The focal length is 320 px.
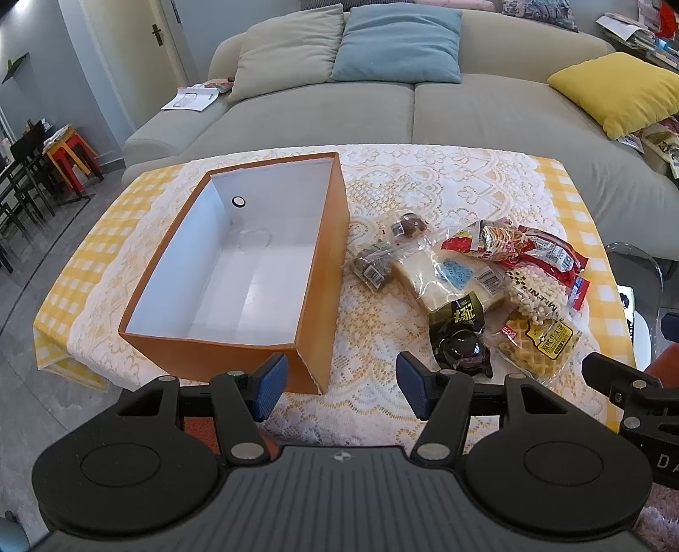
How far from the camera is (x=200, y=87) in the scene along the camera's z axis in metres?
1.061

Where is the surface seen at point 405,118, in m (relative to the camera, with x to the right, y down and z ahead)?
(0.166, -0.427, 0.729)

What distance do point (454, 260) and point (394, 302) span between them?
0.295 feet

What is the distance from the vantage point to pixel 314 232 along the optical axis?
0.478m

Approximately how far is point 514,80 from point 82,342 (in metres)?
1.426

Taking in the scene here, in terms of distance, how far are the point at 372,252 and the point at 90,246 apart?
2.339ft

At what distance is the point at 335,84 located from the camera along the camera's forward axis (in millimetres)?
919

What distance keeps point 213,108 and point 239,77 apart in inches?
6.39

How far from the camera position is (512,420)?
0.214 feet

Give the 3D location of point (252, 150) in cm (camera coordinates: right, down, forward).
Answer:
(-22.4, -33.9, 73.2)

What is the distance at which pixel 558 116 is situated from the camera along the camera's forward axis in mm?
630

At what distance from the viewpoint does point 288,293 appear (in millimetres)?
418

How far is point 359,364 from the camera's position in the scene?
340mm

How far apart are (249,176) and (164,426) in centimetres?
44.5

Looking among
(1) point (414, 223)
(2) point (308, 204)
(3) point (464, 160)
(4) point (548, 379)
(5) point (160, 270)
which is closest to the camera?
(4) point (548, 379)

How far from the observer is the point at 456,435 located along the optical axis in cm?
6.3

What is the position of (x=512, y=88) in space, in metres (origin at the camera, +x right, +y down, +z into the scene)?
(0.557, -0.634, 0.775)

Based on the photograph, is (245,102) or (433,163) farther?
(245,102)

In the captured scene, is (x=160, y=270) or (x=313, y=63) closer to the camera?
(x=160, y=270)

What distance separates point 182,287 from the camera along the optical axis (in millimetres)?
391

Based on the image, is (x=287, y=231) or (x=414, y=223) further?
(x=287, y=231)

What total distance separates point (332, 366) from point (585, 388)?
0.981ft

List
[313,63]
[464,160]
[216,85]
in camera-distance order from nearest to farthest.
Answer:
1. [464,160]
2. [313,63]
3. [216,85]
